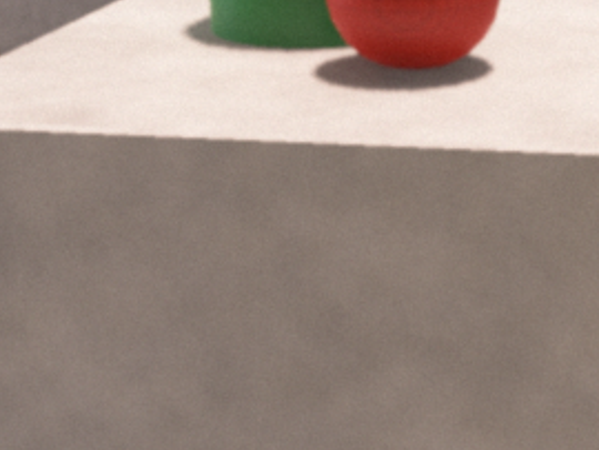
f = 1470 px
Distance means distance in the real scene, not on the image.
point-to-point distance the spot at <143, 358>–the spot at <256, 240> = 6.2 cm
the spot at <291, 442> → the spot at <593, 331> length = 11.2 cm
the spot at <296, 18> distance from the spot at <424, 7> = 8.4 cm
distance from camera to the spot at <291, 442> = 49.5 cm
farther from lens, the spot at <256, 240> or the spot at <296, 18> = The spot at <296, 18>
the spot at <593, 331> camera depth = 45.1 cm
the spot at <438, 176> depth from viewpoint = 44.9 cm
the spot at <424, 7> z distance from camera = 51.2 cm
